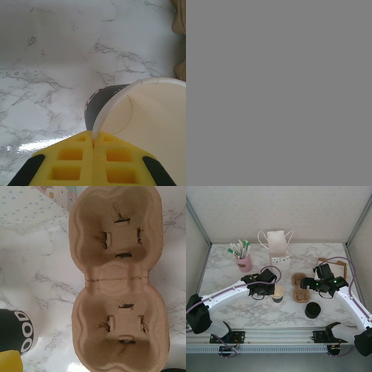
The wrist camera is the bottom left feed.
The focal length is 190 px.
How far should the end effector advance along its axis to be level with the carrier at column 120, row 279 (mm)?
114 millimetres
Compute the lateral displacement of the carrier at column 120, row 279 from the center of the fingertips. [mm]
6 millimetres to the right
